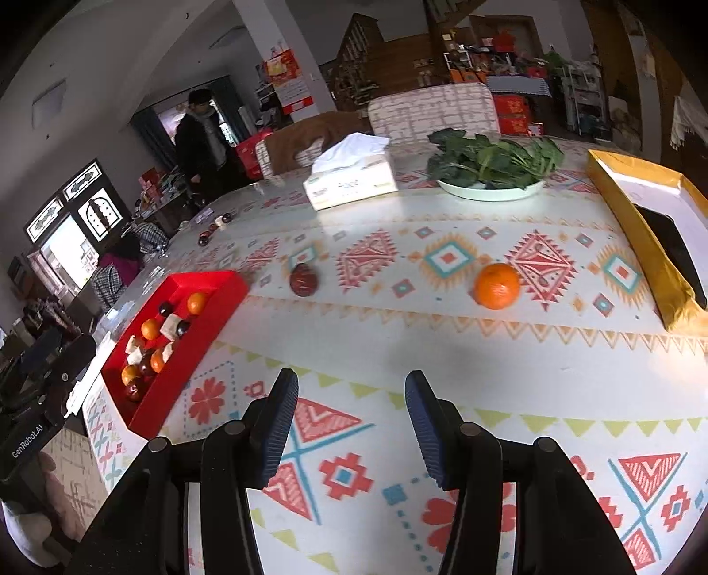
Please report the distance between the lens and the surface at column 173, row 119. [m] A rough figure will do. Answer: 4.05m or so.
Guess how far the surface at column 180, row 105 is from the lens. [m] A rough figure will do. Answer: Estimated at 4.06m.
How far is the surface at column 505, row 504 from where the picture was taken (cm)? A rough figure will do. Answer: 10cm.
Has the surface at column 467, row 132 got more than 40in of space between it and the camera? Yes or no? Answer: no
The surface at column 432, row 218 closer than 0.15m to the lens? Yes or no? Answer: no
